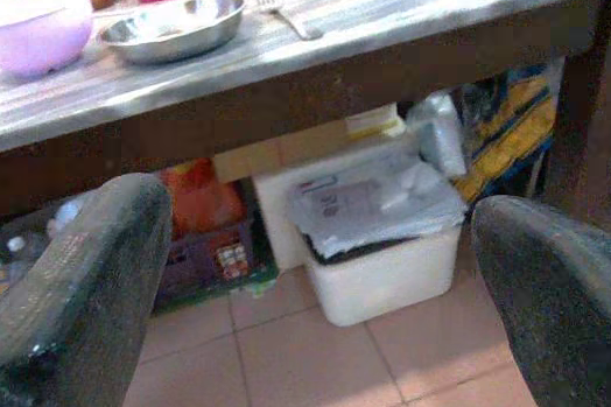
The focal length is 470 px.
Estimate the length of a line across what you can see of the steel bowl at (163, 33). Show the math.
Physical size ≈ 13.3 cm
Edge pixels: (107, 47), (242, 14)
Apparent size = √((242 − 107)² + (47 − 14)²) = 139 px
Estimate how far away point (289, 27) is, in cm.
48.9
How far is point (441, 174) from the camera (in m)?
1.03
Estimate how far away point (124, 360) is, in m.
0.08
